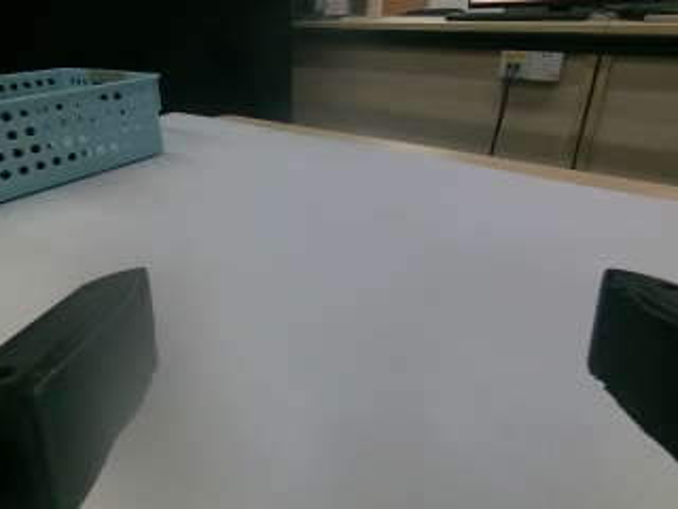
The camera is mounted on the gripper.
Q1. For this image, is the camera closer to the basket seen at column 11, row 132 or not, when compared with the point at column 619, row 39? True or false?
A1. True

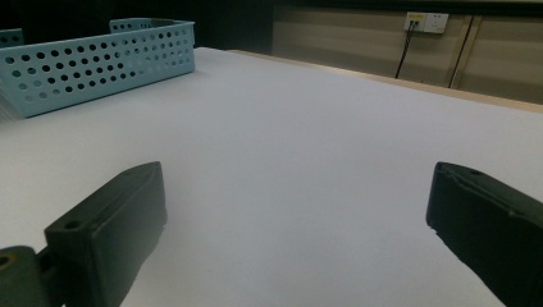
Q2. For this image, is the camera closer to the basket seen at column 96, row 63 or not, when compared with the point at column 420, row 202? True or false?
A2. False

